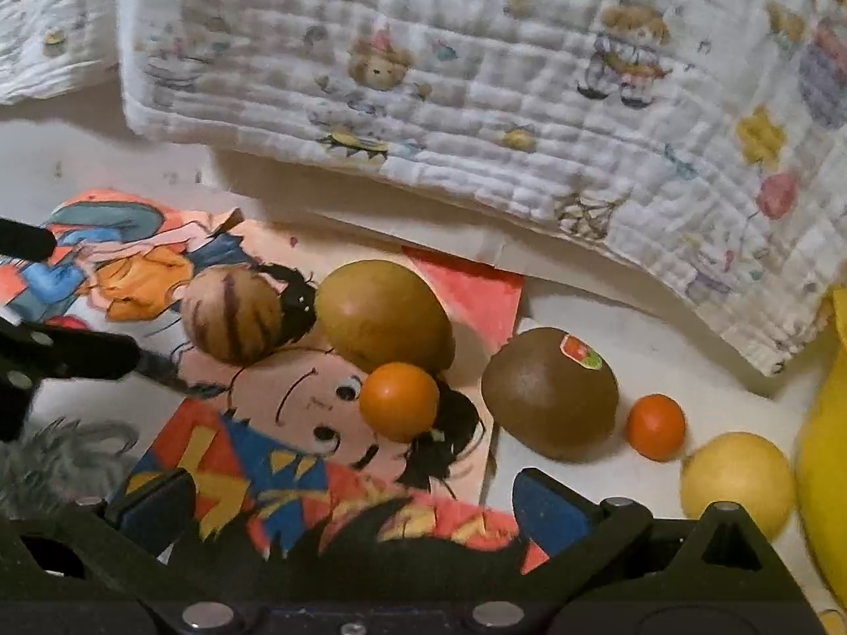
If you stood facing the lens, would the yellow fruit at (738, 466) be on your right compared to the small orange at (401, 394)? no
In the picture, is moving to the yellow fruit at (738, 466) from the centre a move towards or away from the right edge? towards
If a text caption were centered exactly between the small orange at (401, 394) and the kiwi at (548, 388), on which side of the caption would the kiwi be: right or left? right
